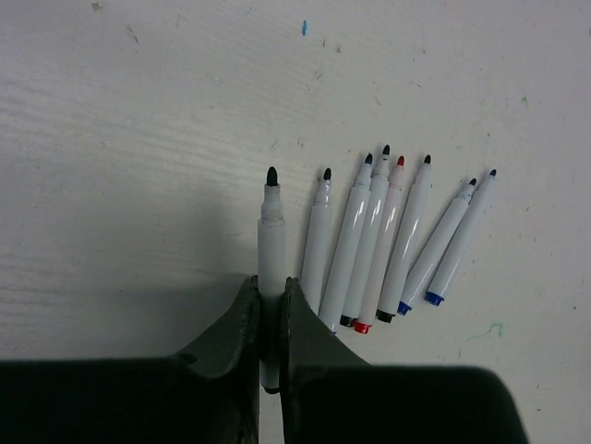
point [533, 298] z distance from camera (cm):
25.1
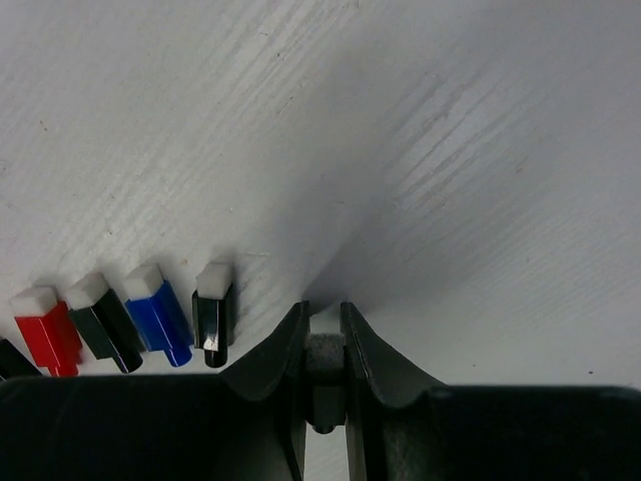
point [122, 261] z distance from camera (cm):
14.5
